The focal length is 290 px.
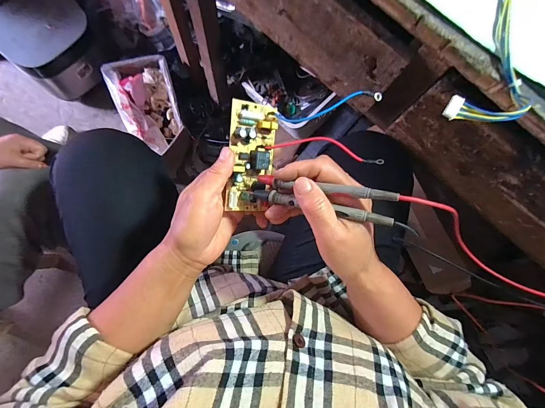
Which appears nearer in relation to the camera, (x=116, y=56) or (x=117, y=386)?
(x=117, y=386)

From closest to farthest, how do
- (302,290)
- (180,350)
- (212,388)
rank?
(212,388) < (180,350) < (302,290)

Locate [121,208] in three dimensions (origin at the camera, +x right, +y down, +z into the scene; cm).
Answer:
(-20.9, 0.6, 39.8)

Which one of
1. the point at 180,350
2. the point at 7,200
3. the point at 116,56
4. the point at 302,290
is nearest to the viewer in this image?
the point at 180,350

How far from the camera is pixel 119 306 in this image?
276 mm

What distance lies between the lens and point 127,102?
86.2 centimetres

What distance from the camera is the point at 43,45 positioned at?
81.7 cm

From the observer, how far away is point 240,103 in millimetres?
285

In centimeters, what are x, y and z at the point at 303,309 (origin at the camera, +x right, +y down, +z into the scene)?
(3.1, 10.6, 28.6)

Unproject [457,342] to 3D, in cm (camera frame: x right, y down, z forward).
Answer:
(19.2, 14.4, 29.7)

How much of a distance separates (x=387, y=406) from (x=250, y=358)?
116 mm

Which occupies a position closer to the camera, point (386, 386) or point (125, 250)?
point (386, 386)

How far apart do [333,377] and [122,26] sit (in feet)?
3.935

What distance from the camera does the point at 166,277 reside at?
279 millimetres

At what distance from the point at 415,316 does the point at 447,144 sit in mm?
222

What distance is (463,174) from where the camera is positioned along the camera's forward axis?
393 millimetres

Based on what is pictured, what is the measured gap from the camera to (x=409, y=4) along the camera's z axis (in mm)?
243

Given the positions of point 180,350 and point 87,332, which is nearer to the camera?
point 180,350

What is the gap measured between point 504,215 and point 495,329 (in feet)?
1.226

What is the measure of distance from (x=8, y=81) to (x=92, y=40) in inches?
15.67

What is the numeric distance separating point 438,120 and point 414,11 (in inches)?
5.91

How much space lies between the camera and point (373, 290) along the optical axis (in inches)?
10.71

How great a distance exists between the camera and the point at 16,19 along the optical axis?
816 mm
